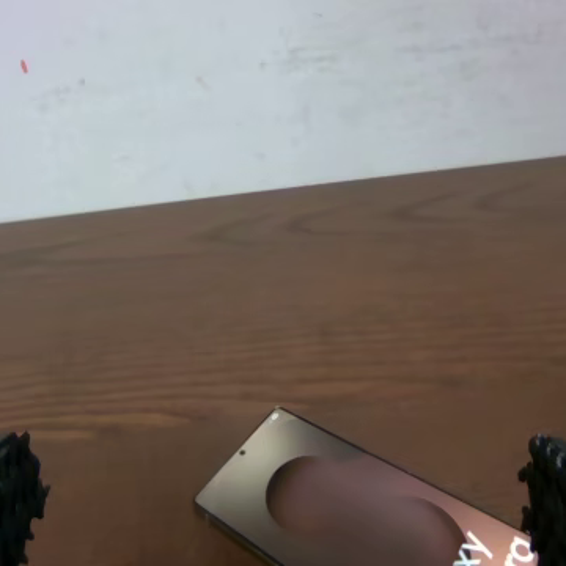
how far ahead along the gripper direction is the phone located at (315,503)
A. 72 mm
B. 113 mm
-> B
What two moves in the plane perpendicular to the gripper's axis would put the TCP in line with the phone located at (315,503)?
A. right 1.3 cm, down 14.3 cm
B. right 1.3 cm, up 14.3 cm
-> A
